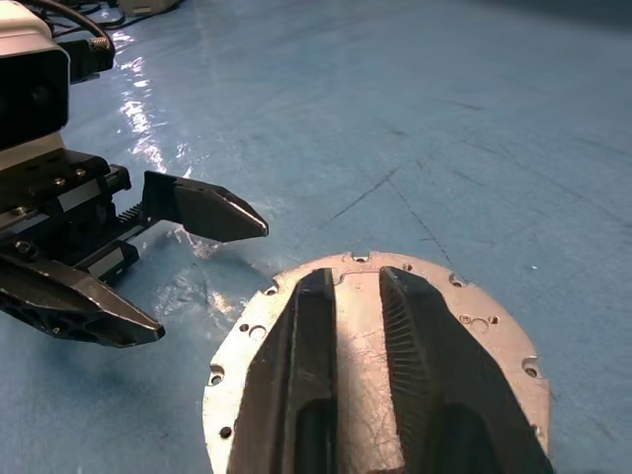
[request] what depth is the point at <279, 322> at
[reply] 7.9 cm.
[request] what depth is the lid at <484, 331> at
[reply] 11.0 cm.
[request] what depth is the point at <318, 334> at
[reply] 7.2 cm.
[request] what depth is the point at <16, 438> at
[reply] 15.2 cm.
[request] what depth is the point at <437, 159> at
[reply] 25.6 cm.
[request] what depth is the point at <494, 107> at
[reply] 29.5 cm.
